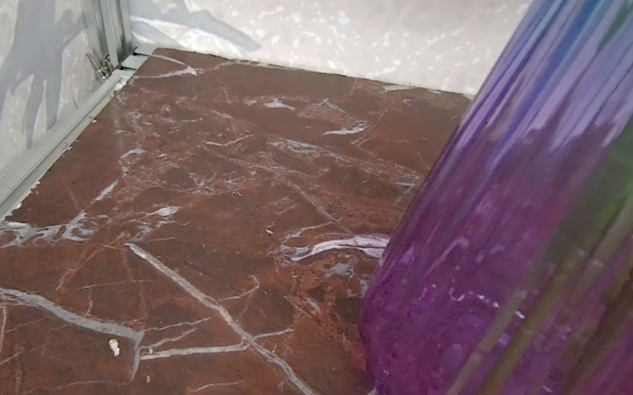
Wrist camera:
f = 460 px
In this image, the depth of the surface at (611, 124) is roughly 0.11 metres.
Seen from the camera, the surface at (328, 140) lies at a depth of 0.34 metres.
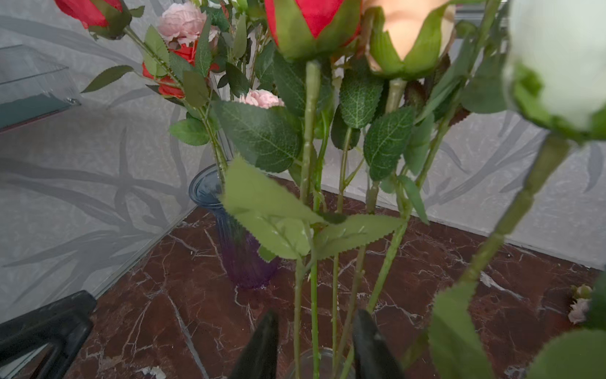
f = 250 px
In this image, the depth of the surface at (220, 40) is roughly 0.36 metres.
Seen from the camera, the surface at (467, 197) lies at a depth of 0.52 metres.
